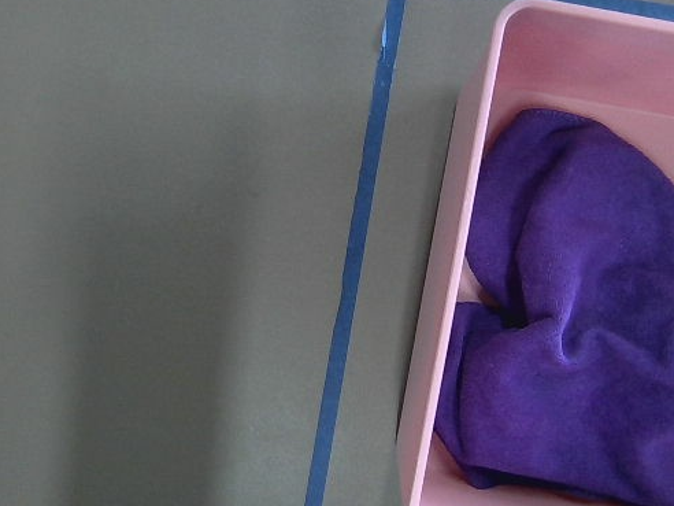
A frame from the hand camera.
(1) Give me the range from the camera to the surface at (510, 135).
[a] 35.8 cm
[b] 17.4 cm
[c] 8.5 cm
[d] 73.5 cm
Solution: a
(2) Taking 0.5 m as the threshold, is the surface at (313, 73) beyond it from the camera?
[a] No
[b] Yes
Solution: a
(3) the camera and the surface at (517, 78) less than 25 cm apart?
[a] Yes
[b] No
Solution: b
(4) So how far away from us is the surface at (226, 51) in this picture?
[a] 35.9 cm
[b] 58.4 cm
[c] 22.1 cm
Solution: a
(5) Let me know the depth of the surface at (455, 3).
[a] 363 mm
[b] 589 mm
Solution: a
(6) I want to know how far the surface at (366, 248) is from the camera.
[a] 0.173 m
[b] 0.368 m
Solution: b
